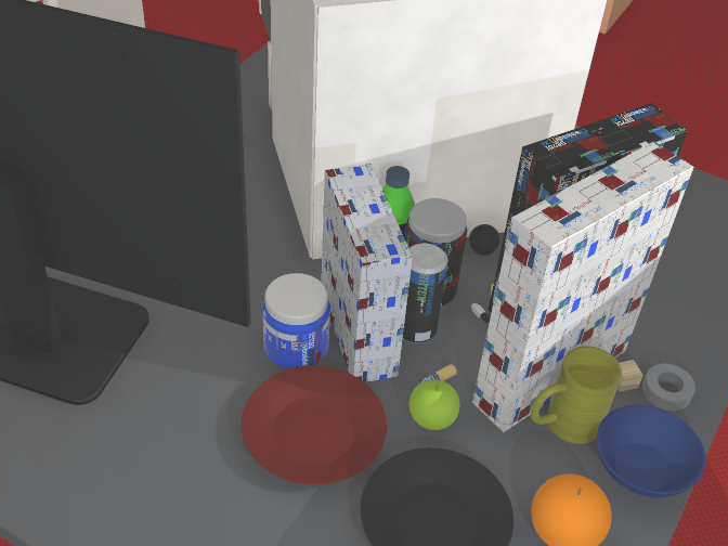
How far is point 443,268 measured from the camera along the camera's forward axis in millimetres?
1178

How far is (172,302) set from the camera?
110.1cm

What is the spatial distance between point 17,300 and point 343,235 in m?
0.395

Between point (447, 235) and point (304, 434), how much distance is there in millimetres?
300

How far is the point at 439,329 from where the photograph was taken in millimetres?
1283

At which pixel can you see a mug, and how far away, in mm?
[577, 402], 1117 mm

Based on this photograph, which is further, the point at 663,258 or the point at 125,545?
the point at 663,258

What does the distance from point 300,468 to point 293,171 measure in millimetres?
468

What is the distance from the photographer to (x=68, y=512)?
3.492 feet

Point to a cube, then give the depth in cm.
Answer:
[629, 376], 121.2 cm

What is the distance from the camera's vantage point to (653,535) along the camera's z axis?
3.564 ft

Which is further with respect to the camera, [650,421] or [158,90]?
[650,421]

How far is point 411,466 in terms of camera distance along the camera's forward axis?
3.661ft

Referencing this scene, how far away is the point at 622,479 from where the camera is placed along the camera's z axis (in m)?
1.087

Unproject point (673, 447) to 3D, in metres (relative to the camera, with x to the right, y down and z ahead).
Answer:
(0.360, 0.204, 1.155)

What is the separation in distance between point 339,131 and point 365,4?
0.174m

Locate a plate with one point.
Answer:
[313,425]

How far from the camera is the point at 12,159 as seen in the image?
102.7cm

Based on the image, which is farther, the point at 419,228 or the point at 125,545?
the point at 419,228

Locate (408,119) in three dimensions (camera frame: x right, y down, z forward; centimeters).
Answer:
(5.6, -19.2, 123.3)
